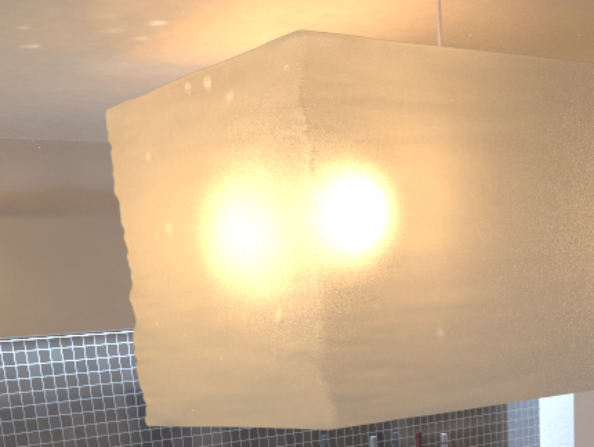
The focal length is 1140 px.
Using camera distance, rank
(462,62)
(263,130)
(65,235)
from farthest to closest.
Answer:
(65,235)
(462,62)
(263,130)

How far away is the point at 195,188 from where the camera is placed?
1.61m

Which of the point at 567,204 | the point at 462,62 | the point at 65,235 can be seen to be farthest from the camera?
the point at 65,235

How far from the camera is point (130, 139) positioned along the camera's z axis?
1.72 meters

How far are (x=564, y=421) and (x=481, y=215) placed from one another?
1804mm

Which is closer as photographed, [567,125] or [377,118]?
[377,118]

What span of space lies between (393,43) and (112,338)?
47.3 inches

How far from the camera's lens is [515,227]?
5.29ft

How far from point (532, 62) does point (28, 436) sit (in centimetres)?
126

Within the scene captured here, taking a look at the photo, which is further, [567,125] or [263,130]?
[567,125]

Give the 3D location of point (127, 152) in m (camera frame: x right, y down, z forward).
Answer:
(-0.23, -0.08, 1.73)

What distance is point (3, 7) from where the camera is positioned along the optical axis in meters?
1.51

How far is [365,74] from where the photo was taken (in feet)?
4.86

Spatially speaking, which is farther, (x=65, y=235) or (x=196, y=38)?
(x=65, y=235)

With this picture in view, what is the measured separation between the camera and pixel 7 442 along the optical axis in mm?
2347

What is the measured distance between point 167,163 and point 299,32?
30 centimetres

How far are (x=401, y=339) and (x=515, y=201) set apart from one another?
26 cm

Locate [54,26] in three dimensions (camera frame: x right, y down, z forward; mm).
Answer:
(-289, -209, 1607)

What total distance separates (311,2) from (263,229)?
0.27 meters

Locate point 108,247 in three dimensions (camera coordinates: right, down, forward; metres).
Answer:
(-0.36, 0.05, 2.41)

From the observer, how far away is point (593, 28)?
1846 mm

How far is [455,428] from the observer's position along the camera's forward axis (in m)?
3.10

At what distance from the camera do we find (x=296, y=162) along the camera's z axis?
143 cm
